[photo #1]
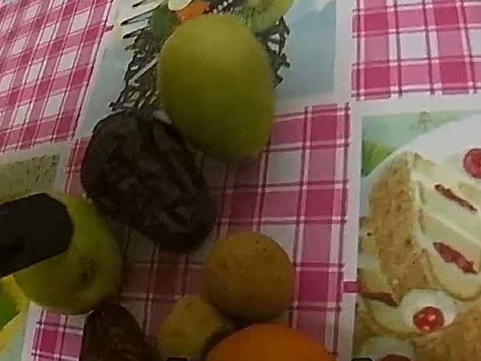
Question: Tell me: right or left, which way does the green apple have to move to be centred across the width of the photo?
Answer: right

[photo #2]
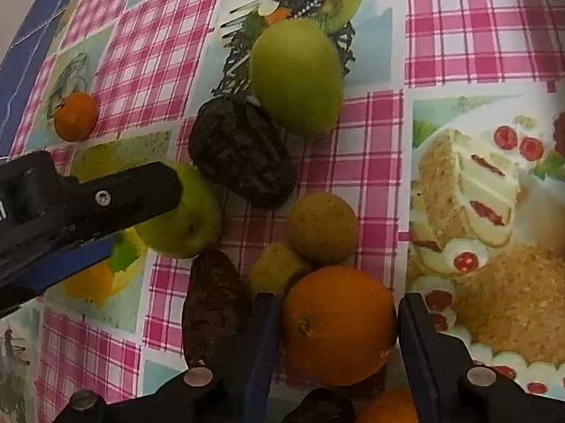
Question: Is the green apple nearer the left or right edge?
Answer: left

